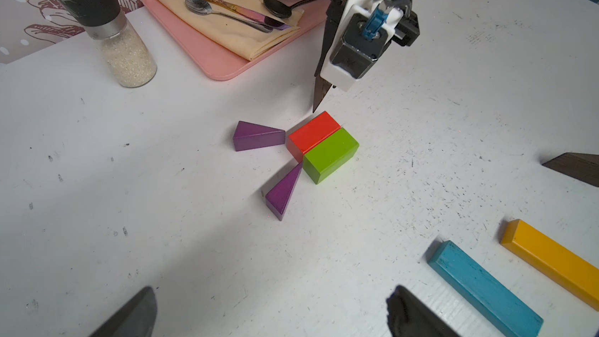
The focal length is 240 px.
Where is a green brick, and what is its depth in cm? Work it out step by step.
Pixel: (335, 150)
Endpoints: (320, 142), (339, 166)
Apparent size = √((339 - 320)² + (166 - 142)²) = 31 px
Actual size ≈ 3.3 cm
Depth = focal length · actual size / apparent size = 240 · 3.3 / 31 = 25.5 cm
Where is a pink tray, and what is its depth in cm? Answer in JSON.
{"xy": [221, 62], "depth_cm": 37.6}
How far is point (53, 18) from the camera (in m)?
0.41
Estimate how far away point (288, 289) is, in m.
0.24
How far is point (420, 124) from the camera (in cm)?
32.3
